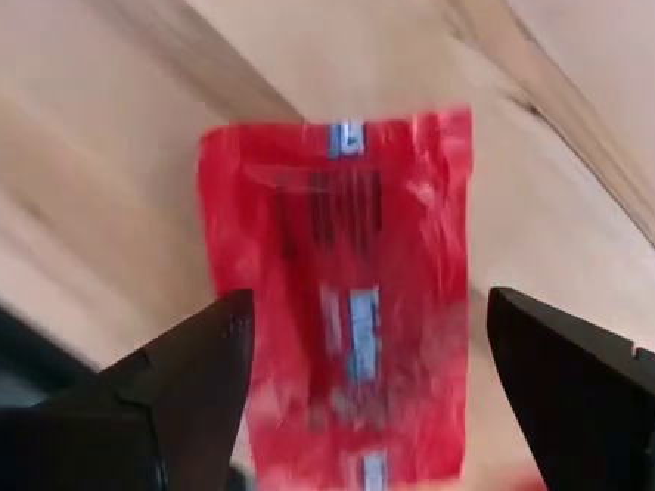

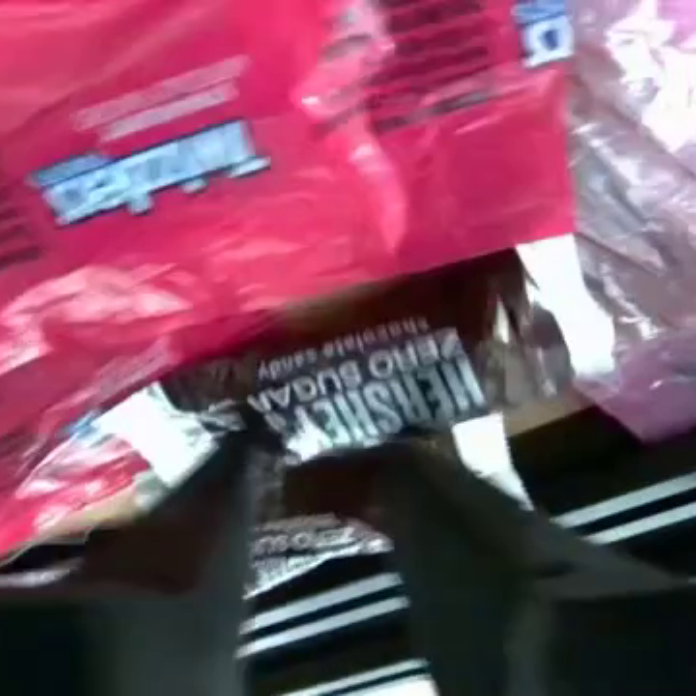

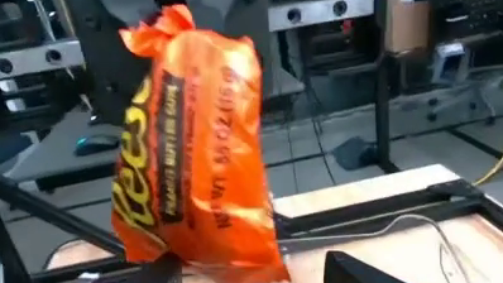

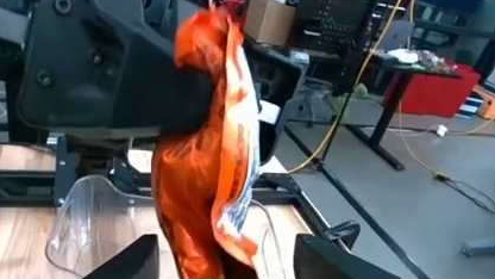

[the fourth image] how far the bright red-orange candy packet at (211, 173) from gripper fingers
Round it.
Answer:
1 in
